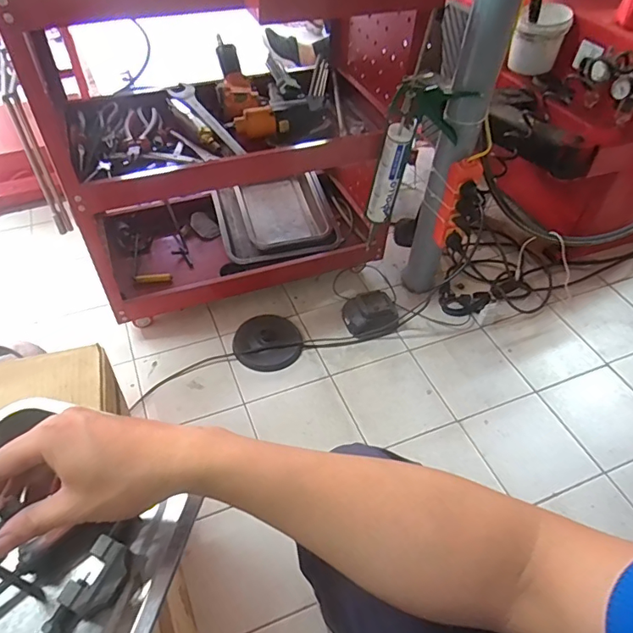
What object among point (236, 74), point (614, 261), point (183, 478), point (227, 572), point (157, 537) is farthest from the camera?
point (614, 261)

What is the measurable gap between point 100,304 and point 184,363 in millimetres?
270

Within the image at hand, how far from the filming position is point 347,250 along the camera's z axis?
118.3 cm

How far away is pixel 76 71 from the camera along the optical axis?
159.7 centimetres

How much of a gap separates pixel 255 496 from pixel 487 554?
0.475ft

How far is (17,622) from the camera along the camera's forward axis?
0.356m

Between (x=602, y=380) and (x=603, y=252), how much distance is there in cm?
45.8

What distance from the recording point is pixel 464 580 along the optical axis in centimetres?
29.5

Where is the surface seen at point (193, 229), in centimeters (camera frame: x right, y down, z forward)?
(-32.0, -22.6, 125.2)

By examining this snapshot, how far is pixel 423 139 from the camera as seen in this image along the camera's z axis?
5.334 feet

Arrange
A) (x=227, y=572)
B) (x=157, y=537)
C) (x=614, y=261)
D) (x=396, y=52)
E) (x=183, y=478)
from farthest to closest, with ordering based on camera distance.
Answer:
(x=614, y=261)
(x=396, y=52)
(x=227, y=572)
(x=157, y=537)
(x=183, y=478)

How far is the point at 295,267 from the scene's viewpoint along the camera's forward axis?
1.195 meters

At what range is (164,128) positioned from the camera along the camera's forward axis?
3.321ft

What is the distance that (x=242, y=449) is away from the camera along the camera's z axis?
0.312 metres

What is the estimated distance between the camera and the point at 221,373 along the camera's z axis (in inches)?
41.52

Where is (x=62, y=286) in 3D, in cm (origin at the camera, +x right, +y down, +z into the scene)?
(-62.9, -7.3, 117.9)

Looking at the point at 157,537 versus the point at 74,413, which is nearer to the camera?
the point at 74,413

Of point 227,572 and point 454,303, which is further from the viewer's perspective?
point 454,303

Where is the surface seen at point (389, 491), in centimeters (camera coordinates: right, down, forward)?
(4.6, 11.2, 31.2)

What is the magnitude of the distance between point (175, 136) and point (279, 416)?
61.9cm

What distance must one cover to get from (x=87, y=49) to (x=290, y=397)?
5.402 feet

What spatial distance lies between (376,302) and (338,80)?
1.739ft

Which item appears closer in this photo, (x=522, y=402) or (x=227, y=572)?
(x=227, y=572)
